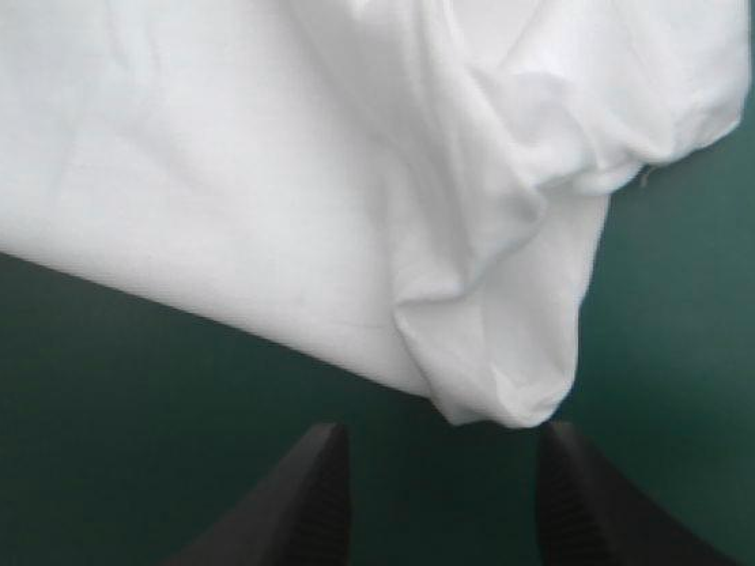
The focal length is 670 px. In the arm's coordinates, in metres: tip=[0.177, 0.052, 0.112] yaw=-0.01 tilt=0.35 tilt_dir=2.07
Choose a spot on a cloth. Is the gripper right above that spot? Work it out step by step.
Cloth: at (369, 184)
Spot straight below the gripper: (460, 426)
Error right in the image ≈ -0.021 m
Error up in the image ≈ 0.055 m
Image right, in the arm's axes = (cos(yaw), sin(yaw)) = (cos(-0.01), sin(-0.01)) = (1.000, -0.010)
Image up, in the arm's axes = (-sin(yaw), cos(yaw)) = (0.010, 1.000)
Move = error right · image right + error up · image up = -0.021 · (1.000, -0.010) + 0.055 · (0.010, 1.000) = (-0.020, 0.055) m
New position = tip + move = (0.177, 0.052) + (-0.020, 0.055) = (0.157, 0.107) m
Length of the move = √((-0.020)² + 0.055²) = 0.059 m
Lined up (within 0.02 m)? 0.059 ≥ 0.02, so no
